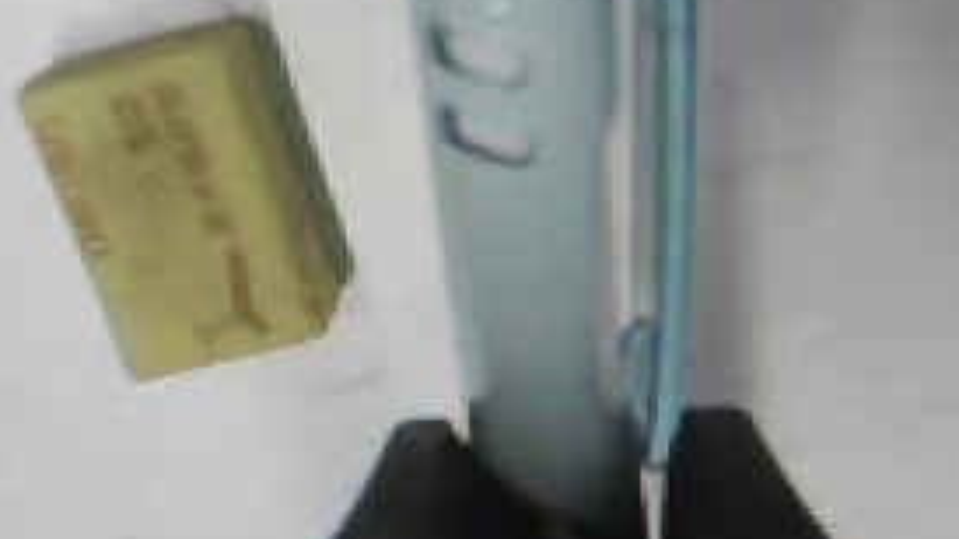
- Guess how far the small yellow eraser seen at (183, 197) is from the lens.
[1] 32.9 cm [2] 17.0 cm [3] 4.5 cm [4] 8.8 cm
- 2
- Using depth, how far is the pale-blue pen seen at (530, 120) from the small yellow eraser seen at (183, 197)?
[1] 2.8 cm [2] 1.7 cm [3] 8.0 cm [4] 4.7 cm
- 3
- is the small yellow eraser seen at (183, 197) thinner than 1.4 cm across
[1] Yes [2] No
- 2
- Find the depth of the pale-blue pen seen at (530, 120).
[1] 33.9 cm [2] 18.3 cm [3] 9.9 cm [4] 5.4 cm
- 3
